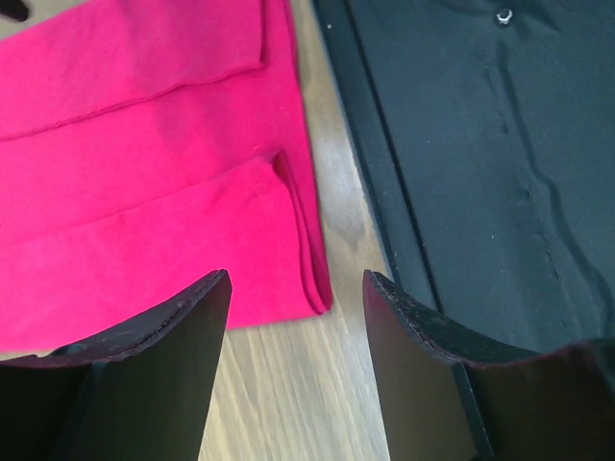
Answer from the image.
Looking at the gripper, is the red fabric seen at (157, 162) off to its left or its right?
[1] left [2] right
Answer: [1] left
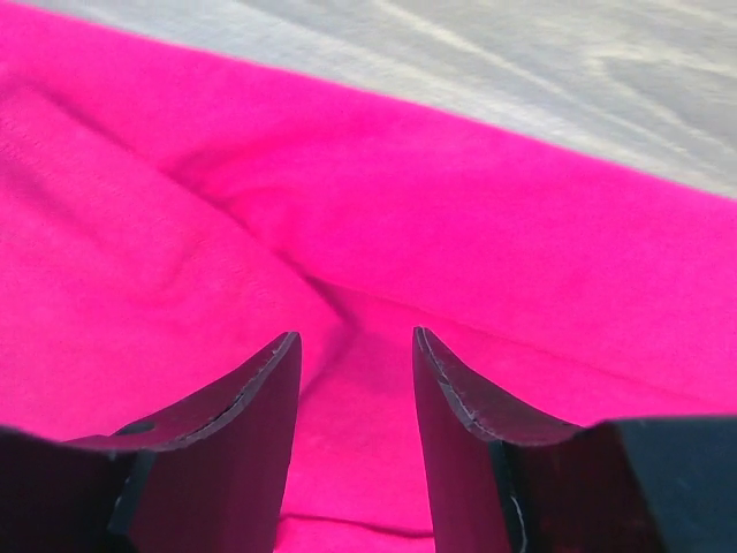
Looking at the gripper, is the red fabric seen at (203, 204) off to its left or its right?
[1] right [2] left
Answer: [2] left
